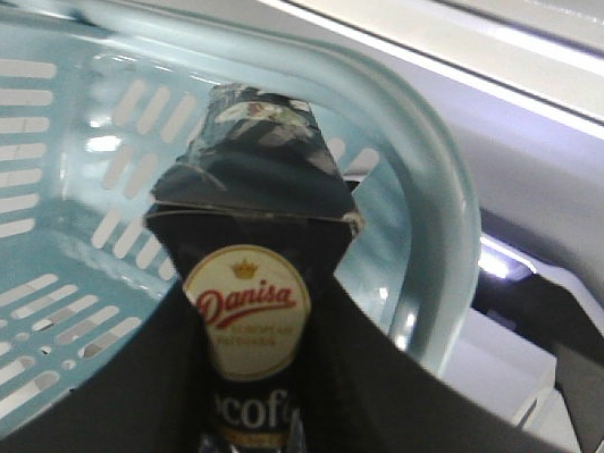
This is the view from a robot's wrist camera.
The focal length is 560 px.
in the photo, does the light blue slotted basket located at <42, 103> have to go down or up to get to the yellow label?
Answer:
down
Imagine someone sliding the light blue slotted basket located at <42, 103> over to the yellow label. Right or left, in the image?
Answer:
right
I need to know whether the yellow label is too wide for fingers that open to 3.6 cm. Is it? Answer yes or no.
Answer:
no
Imagine the robot picked up the light blue slotted basket located at <42, 103> and placed it at the yellow label. Would it have moved the object closer to the camera or farther from the camera?
Answer:
closer
